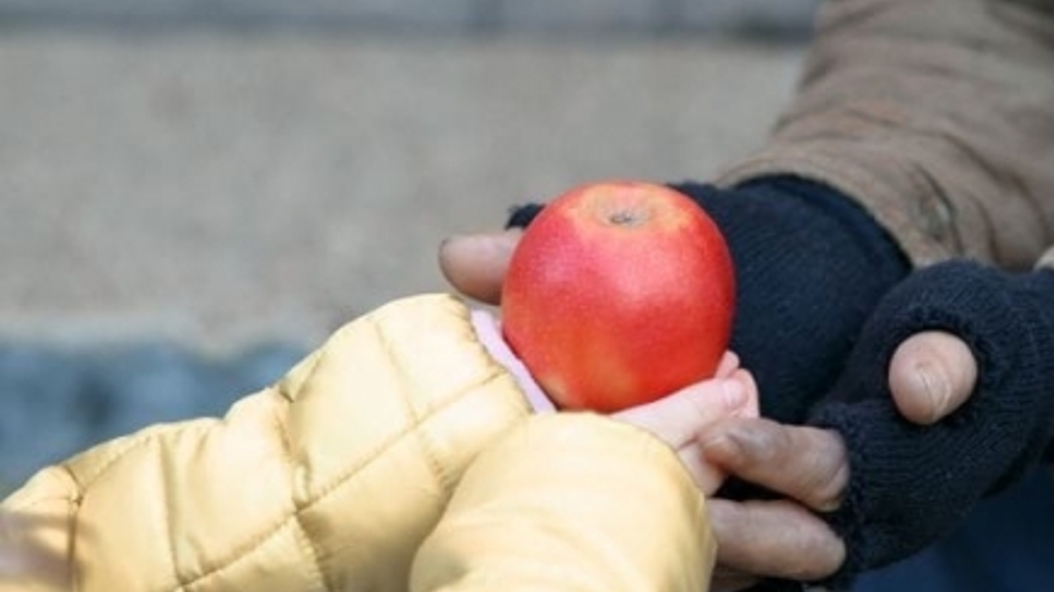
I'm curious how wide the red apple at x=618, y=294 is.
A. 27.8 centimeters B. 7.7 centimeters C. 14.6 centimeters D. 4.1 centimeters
B
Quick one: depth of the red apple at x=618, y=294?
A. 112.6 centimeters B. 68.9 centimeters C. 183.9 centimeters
A
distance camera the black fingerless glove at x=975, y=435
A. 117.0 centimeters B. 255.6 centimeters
A
